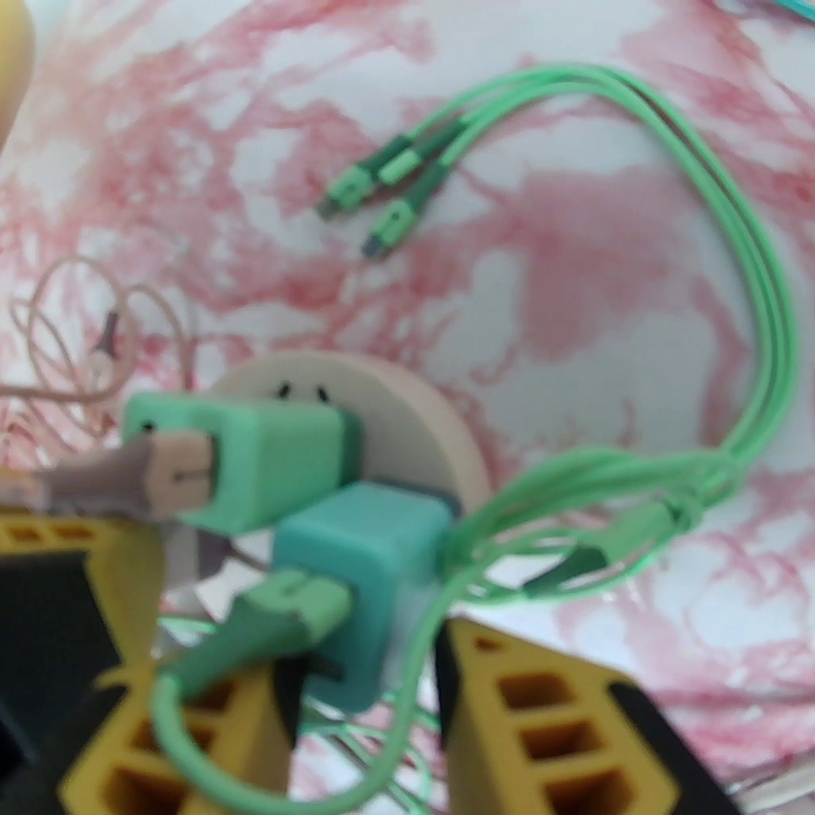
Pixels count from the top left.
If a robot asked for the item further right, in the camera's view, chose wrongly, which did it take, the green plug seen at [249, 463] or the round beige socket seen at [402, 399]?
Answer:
the green plug
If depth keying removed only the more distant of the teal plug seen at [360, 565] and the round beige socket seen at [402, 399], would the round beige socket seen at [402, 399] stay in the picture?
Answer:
no
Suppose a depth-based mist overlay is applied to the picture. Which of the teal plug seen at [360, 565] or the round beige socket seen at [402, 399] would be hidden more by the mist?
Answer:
the round beige socket
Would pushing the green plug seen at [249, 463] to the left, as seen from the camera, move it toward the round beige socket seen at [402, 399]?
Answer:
no
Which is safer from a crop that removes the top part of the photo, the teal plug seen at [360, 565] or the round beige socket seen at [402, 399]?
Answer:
the teal plug
